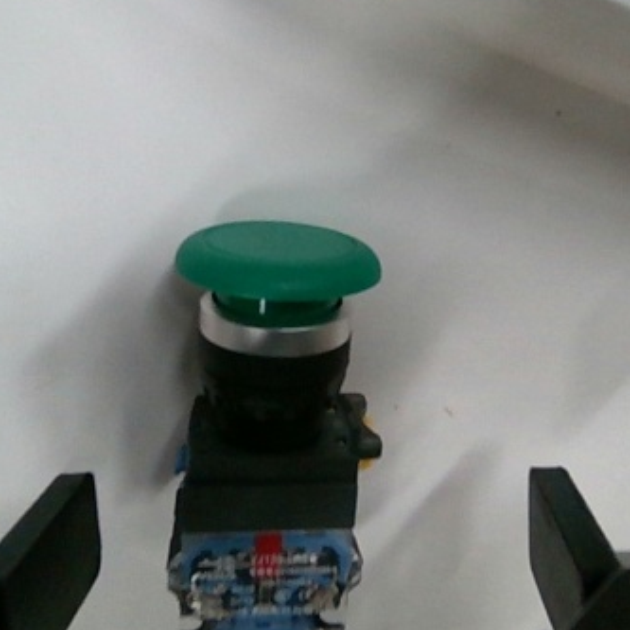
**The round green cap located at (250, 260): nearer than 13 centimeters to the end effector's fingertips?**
Yes

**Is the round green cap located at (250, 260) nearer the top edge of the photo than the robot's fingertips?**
Yes

